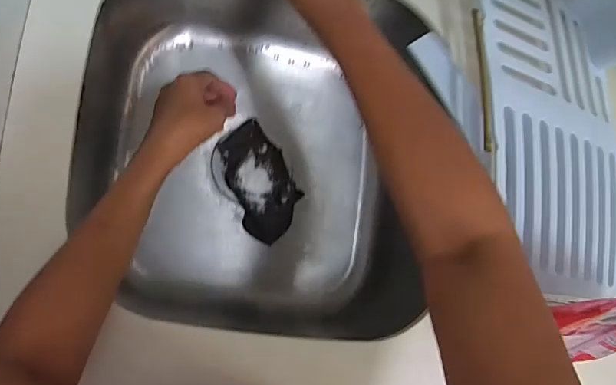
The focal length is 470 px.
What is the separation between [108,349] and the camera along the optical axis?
360 mm

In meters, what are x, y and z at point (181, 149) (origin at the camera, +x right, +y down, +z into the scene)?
(-0.101, -0.036, 0.374)

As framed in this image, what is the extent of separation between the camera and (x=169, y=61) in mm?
603

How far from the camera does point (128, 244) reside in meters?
0.346

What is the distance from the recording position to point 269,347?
401 mm

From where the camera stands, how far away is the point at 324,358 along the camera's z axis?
0.416 metres

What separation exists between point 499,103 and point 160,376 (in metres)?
0.431

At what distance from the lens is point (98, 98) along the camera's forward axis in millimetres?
529

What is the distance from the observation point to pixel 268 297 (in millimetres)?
629

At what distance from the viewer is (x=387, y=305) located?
596 millimetres

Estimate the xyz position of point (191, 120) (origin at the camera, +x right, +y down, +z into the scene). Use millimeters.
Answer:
(-94, -61, 382)

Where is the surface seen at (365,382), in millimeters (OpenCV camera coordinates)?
(62, 175, 424)

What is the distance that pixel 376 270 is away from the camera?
24.28 inches
